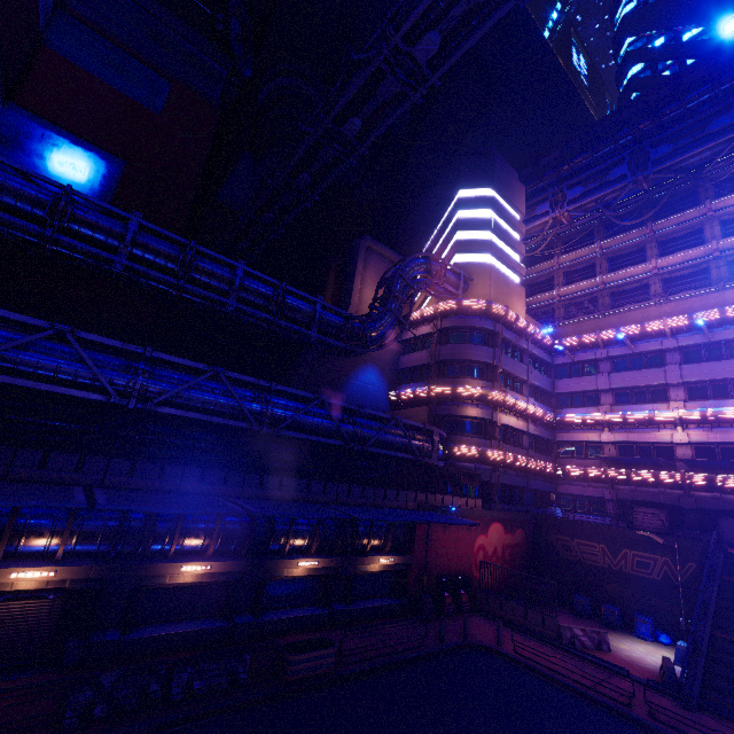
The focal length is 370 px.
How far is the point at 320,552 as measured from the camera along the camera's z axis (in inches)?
759

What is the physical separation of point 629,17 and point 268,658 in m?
112

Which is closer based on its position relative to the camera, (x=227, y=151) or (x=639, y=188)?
(x=639, y=188)

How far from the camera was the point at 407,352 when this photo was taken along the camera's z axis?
36.2 m

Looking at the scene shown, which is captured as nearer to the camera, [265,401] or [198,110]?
[265,401]

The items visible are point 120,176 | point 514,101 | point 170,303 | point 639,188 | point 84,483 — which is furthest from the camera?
point 514,101

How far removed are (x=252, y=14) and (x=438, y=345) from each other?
48.9 meters

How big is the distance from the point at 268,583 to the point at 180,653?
163 inches

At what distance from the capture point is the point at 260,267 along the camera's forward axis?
48.3 meters

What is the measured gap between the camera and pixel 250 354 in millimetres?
38688

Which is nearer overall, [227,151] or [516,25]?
[227,151]

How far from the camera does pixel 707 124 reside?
34219mm

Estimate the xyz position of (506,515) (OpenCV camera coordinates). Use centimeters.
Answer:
(1058, 1128, 2788)

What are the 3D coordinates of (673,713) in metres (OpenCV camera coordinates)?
(11.80, 13.35, 14.12)

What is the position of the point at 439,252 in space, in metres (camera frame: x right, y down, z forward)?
(7.27, -11.40, 36.66)

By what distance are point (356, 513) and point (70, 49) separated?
35526mm

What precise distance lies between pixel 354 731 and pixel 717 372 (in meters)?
33.0

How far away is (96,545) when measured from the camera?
1305cm

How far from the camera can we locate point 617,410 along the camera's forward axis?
31828mm

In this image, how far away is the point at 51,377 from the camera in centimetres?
1184

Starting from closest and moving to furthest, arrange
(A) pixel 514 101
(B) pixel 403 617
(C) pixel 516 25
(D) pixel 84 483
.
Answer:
(D) pixel 84 483
(B) pixel 403 617
(C) pixel 516 25
(A) pixel 514 101

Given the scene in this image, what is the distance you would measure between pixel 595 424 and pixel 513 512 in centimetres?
1175

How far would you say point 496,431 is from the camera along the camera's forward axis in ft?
95.8
